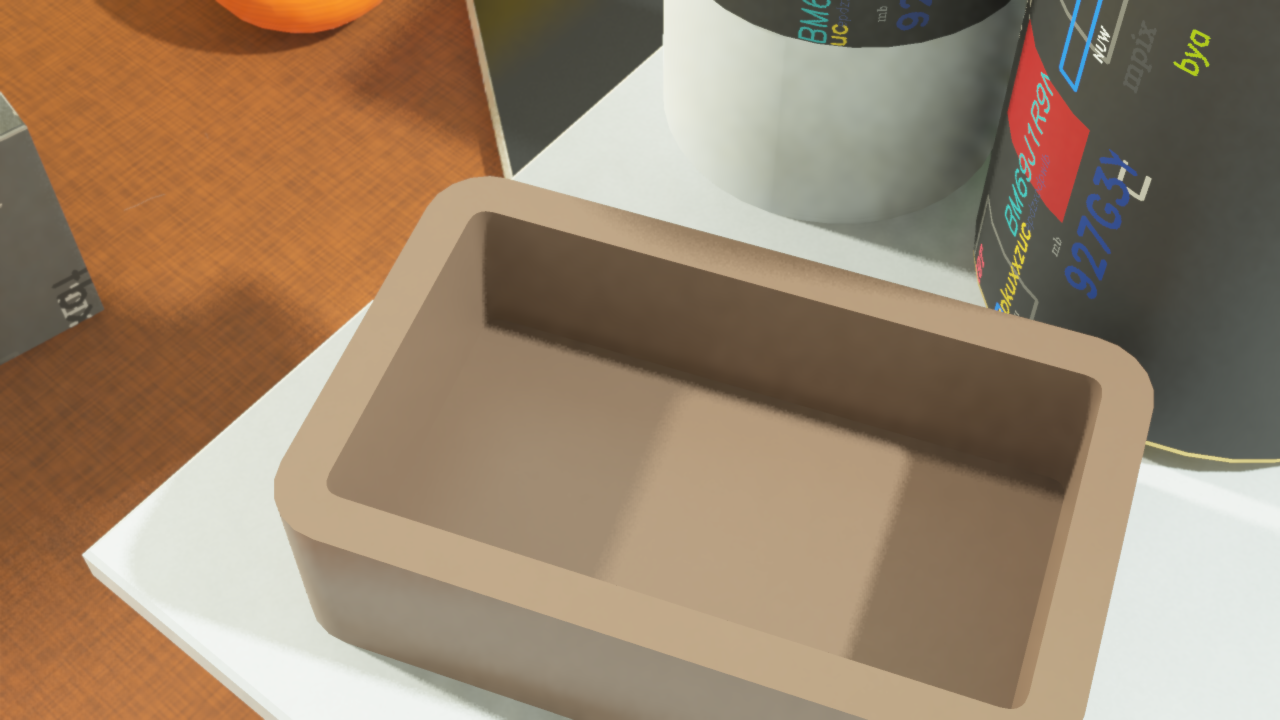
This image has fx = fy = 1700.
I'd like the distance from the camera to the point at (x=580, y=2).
~22.4 inches.
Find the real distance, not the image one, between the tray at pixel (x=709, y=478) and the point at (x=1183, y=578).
~2.7 inches.
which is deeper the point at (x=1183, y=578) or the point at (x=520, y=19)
The point at (x=520, y=19).
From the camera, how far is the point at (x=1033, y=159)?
~9.4 inches.
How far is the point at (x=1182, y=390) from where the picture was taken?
~9.5 inches.
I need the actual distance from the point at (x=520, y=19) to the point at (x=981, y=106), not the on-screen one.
~12.3 inches.
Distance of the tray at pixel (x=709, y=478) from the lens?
~9.9 inches.
